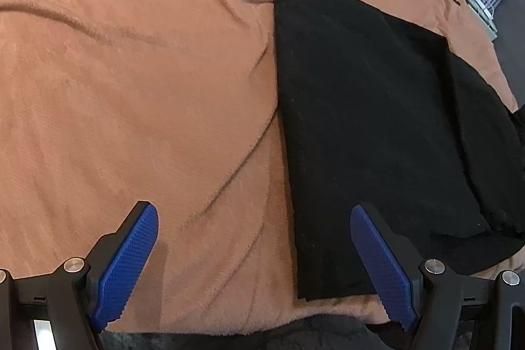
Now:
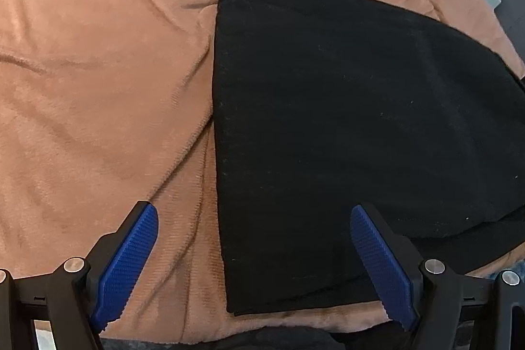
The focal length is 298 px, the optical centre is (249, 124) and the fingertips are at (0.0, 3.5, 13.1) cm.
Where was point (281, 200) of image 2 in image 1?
[342, 194]
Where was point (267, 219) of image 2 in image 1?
[333, 210]
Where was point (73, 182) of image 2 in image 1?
[137, 163]
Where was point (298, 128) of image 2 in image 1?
[351, 131]
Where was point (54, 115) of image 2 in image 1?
[114, 86]
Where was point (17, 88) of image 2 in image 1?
[68, 50]
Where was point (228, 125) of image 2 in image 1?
[296, 120]
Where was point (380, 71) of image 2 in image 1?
[409, 89]
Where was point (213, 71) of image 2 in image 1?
[277, 67]
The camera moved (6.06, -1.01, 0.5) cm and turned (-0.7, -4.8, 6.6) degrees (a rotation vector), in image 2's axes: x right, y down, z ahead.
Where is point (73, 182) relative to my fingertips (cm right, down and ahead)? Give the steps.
Same point in image 1: (137, 163)
Lens distortion: too large to triangulate
Depth by eye ~ 15.4 cm
Right of the camera ~ -10.6 cm
Down from the camera ~ 3.5 cm
From the fingertips = (right, down, depth) - fingertips = (-10.6, 3.5, 15.4) - (0.0, 3.5, 13.1) = (-10.6, 0.0, 2.3) cm
Between the fingers? no
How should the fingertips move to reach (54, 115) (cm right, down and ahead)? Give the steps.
Same point in image 1: (114, 86)
Lens distortion: too large to triangulate
Depth by eye ~ 16.8 cm
Right of the camera ~ -13.1 cm
Down from the camera ~ -0.6 cm
From the fingertips = (right, down, depth) - fingertips = (-13.1, -0.6, 16.8) - (0.0, 3.5, 13.1) = (-13.1, -4.1, 3.7) cm
Between the fingers? no
